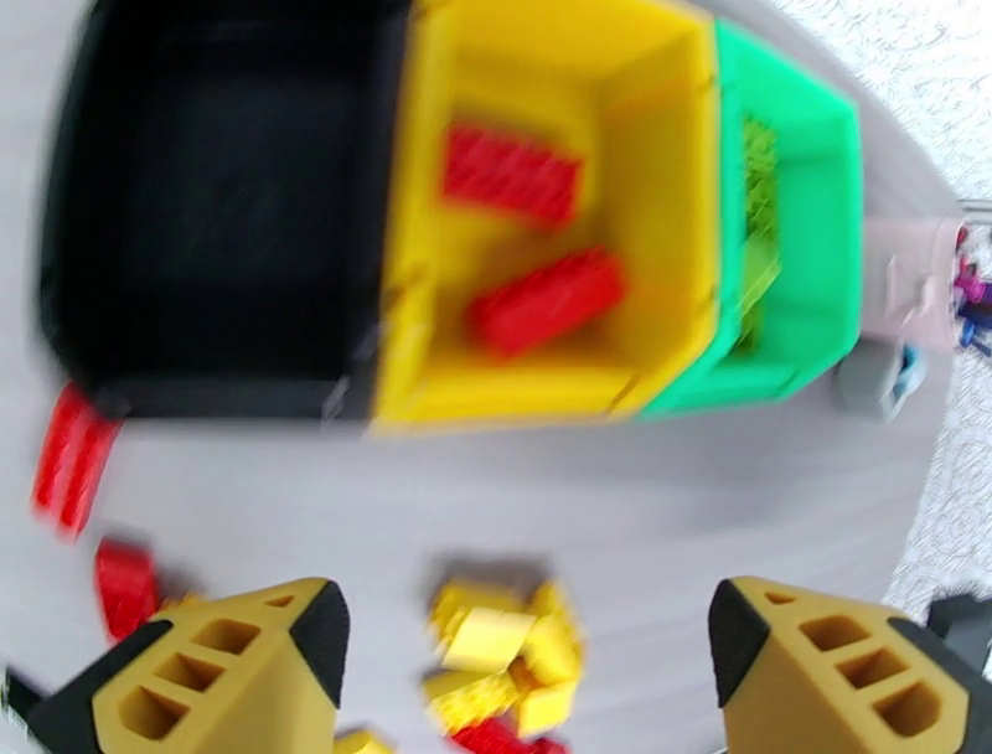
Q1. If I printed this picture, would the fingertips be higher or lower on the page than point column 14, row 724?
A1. Higher

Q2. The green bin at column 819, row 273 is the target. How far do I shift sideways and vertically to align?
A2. Right 0.173m, up 0.015m

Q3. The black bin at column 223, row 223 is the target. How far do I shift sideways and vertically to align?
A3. Left 0.120m, up 0.052m

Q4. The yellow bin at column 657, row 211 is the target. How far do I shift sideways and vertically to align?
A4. Right 0.061m, up 0.047m

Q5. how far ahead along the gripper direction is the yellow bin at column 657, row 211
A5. 0.158m

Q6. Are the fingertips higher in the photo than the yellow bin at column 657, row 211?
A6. No

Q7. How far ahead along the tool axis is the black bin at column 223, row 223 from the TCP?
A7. 0.134m

